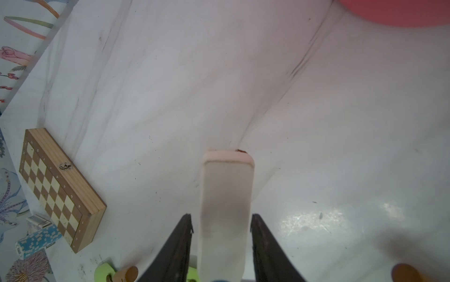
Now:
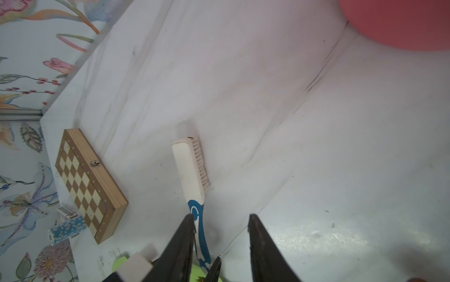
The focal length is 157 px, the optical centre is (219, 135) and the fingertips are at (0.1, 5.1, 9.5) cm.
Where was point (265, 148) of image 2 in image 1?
[250, 140]
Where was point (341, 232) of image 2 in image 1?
[328, 223]
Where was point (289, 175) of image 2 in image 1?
[276, 166]
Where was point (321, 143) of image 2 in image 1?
[308, 132]
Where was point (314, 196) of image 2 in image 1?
[302, 187]
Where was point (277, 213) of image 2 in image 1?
[265, 206]
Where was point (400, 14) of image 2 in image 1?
out of view
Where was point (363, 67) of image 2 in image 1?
[350, 48]
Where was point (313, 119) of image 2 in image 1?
[298, 107]
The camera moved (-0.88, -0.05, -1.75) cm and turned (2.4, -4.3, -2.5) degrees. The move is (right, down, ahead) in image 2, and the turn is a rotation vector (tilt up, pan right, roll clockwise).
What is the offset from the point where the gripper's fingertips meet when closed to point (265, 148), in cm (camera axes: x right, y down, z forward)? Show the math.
Same point in image 1: (250, 140)
Lens distortion: small
With the camera's turn undone = (250, 140) rotated by (-2.4, 4.3, 2.5) degrees = (262, 148)
Shift in x = 262 − 265 = -3 px, too small to triangulate
Depth by eye ≈ 20.0 cm
Right of the camera = (x − centre x) × depth ÷ focal length = (265 − 219) × 20.0 ÷ 157 = 5.9 cm
Down from the camera = (y − centre y) × depth ÷ focal length = (148 − 135) × 20.0 ÷ 157 = 1.7 cm
Offset = (right, down, depth) − fingertips = (5.9, 1.7, 20.0) − (0.1, 5.1, 9.5) = (5.8, -3.4, 10.5) cm
Would closing now pinch that exact spot? no
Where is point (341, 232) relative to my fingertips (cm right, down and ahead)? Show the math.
Same point in image 1: (328, 223)
Lens distortion: small
With the camera's turn undone = (328, 223) rotated by (-2.4, 4.3, 2.5) degrees = (345, 243)
Shift in y = 243 − 232 = 11 px
Pixels from centre = 243 − 135 = 108 px
Depth = (focal length × move down − pixels from centre × move ahead) ÷ shift = (157 × (-0.05) − 108 × (-1.75)) ÷ 11 = (-7.85 − (-189)) ÷ 11 = 181.15 ÷ 11 = 16.5 cm
Right of the camera ≈ 12.8 cm
Down from the camera ≈ 9.5 cm
Offset = (right, down, depth) − fingertips = (12.8, 9.5, 16.5) − (0.1, 5.1, 9.5) = (12.7, 4.4, 7.0) cm
Would closing now pinch that exact spot? no
